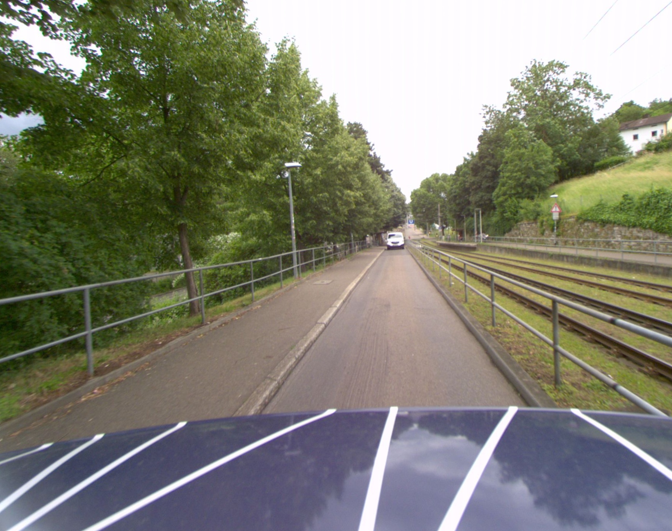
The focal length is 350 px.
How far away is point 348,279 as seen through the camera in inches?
510

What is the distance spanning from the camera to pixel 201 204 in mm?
8590

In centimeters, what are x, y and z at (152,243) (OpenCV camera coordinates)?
(-333, -44, 731)

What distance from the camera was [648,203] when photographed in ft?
49.4

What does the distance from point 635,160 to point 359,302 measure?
36.3m

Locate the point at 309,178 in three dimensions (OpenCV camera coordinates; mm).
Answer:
(-1039, -3818, 15529)

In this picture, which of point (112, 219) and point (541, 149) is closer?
point (112, 219)

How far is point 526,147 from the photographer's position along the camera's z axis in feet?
110

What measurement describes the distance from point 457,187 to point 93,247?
62.1 meters

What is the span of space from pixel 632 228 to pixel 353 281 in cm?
1583

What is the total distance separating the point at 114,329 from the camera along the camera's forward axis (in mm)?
5336

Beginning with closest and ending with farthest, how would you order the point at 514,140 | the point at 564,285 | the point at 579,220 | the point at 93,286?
the point at 93,286, the point at 564,285, the point at 579,220, the point at 514,140

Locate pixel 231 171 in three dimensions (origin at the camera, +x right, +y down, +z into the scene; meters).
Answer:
(-2.29, -2.16, 8.43)

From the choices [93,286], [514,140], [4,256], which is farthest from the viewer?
[514,140]

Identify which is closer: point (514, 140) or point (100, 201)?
point (100, 201)

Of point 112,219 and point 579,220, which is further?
point 579,220

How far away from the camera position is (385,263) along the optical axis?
64.7 feet

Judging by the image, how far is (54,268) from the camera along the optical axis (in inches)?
203

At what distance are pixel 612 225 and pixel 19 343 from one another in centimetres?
2393

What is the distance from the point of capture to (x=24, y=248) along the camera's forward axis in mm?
4966

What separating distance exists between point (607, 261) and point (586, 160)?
128 feet

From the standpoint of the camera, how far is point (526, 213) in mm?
31473

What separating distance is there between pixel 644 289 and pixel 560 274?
360 centimetres
